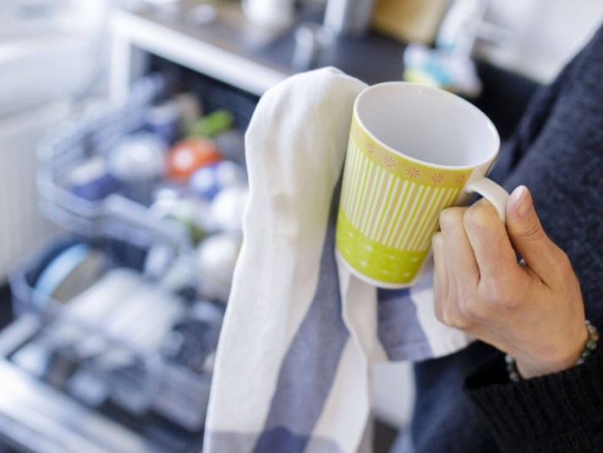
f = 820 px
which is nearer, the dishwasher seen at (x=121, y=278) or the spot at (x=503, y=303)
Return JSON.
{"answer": "spot at (x=503, y=303)"}
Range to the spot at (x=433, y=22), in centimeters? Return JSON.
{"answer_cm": 123}
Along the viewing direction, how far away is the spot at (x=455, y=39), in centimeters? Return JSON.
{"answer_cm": 123}
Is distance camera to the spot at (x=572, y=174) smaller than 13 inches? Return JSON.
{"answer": false}
